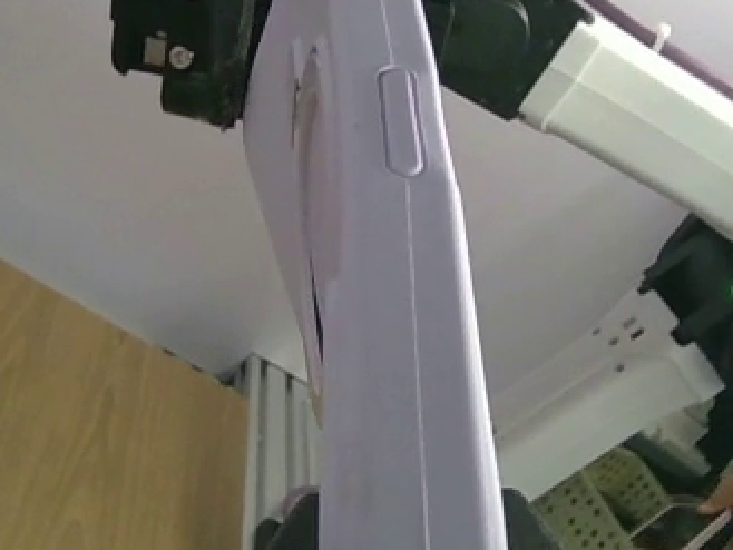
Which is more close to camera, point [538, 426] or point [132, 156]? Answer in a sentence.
It looks like point [538, 426] is nearer.
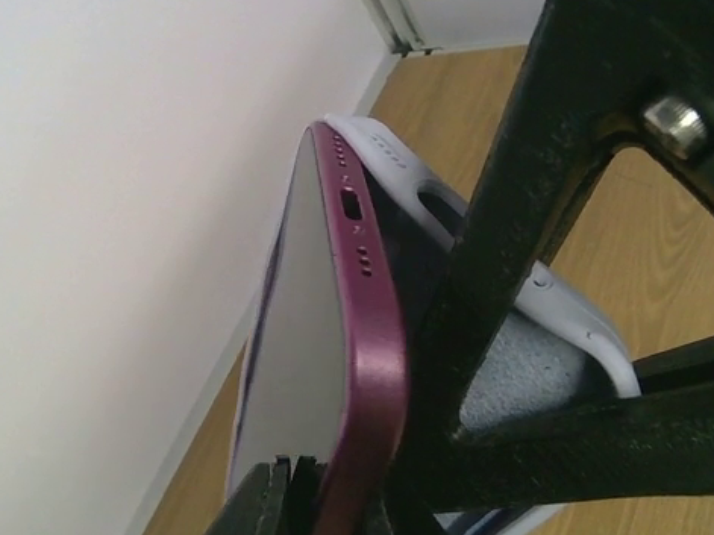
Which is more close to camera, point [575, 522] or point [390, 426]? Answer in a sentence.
It looks like point [390, 426] is nearer.
